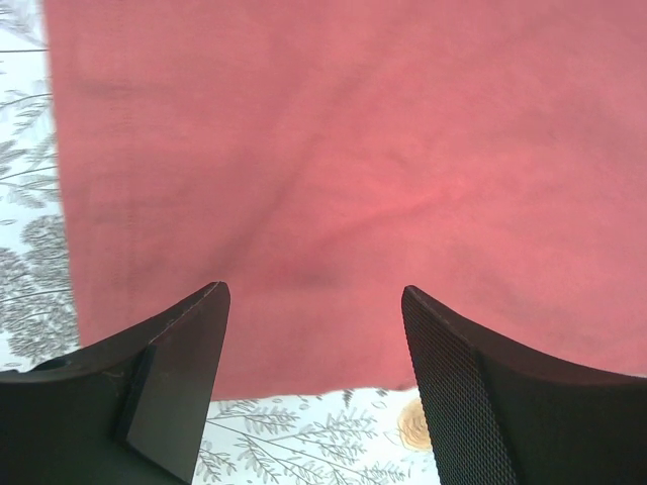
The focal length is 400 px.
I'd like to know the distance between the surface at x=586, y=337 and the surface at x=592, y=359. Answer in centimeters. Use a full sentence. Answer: The Euclidean distance from the surface at x=586, y=337 to the surface at x=592, y=359 measures 1.6 cm.
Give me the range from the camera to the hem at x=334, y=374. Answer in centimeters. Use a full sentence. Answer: The hem at x=334, y=374 is at a depth of 23.6 cm.
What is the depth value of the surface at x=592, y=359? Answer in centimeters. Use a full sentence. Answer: The camera is separated from the surface at x=592, y=359 by 25.0 cm.
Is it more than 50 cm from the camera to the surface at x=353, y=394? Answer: no
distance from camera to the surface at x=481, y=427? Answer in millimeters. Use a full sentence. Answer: The depth of the surface at x=481, y=427 is 77 mm.
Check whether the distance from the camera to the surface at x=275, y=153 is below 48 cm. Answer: yes
